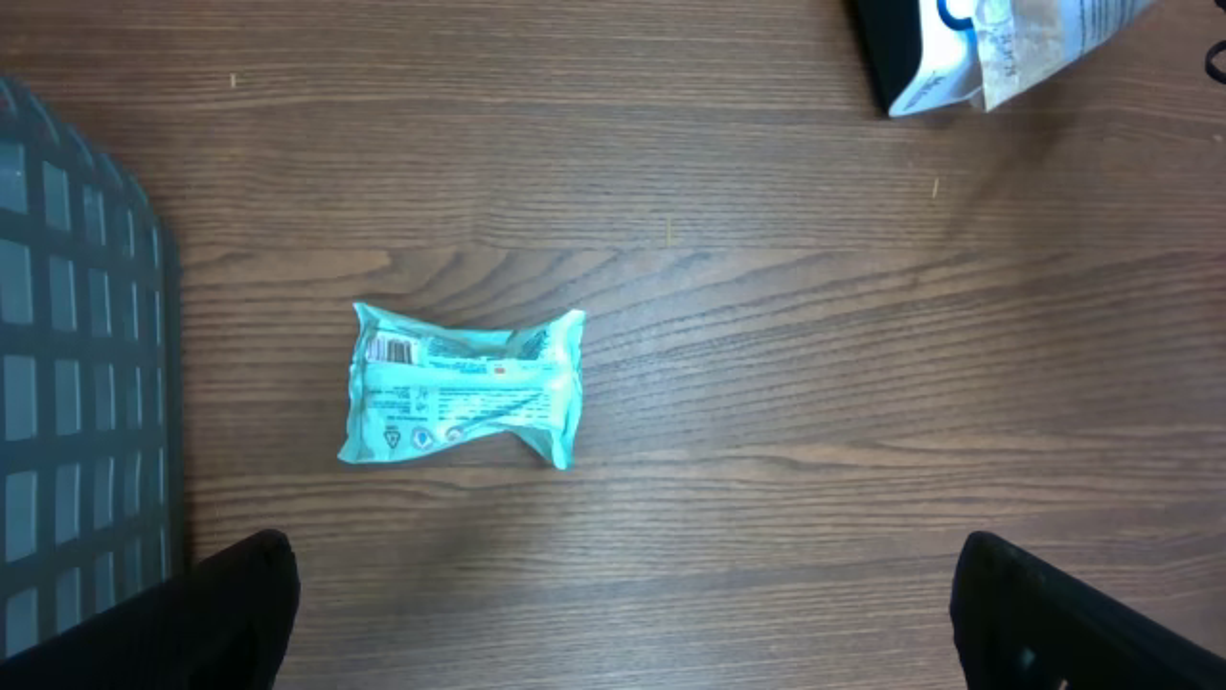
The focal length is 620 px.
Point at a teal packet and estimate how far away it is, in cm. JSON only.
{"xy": [449, 386], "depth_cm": 31.9}
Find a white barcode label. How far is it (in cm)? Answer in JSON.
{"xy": [389, 347], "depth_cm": 32.1}
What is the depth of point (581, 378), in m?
0.36
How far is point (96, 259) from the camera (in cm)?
24.0
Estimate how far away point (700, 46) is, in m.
0.39
